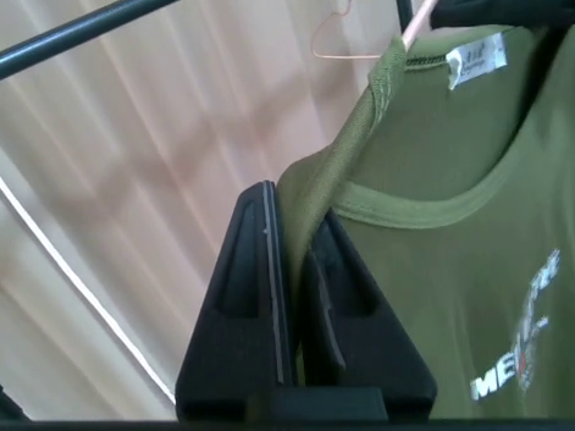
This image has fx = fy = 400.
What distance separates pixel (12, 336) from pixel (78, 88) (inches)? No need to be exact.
18 inches
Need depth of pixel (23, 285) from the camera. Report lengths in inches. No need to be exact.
25 inches
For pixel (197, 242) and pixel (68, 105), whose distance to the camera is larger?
pixel (197, 242)
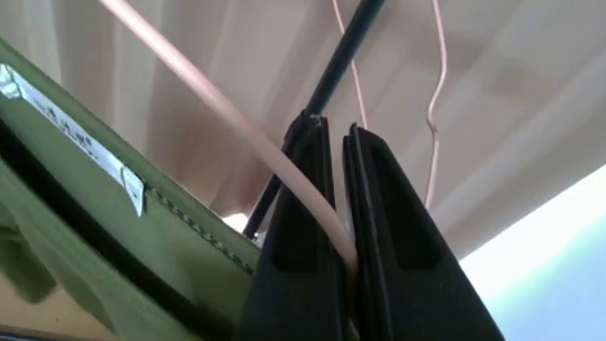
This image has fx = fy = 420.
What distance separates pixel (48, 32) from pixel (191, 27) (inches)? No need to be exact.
10 inches
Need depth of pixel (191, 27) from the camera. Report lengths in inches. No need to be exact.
26 inches
